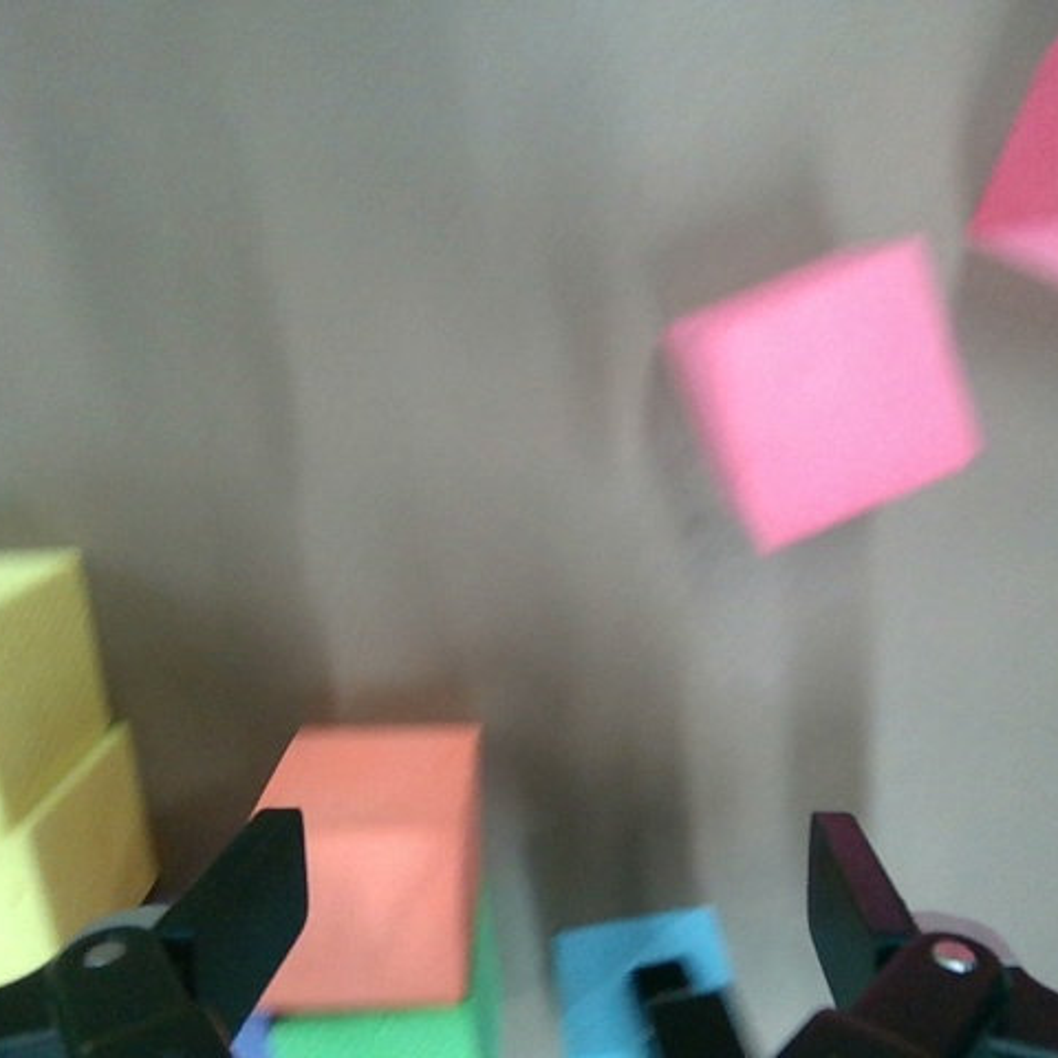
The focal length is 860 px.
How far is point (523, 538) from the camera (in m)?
0.279
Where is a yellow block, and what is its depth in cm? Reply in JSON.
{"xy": [3, 706], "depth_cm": 23.2}
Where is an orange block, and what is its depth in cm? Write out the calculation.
Location: (386, 794)
Opposite edges: (368, 727), (371, 1009)
Apparent size = sqrt((371 - 368)^2 + (1009 - 727)^2) = 282 px
True size ≈ 8.6 cm
Distance from the camera = focal length * true size / apparent size = 860 * 8.6 / 282 = 26.2 cm
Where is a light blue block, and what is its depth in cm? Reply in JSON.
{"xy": [600, 1015], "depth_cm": 27.4}
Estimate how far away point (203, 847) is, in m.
0.299
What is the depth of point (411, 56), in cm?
23.9
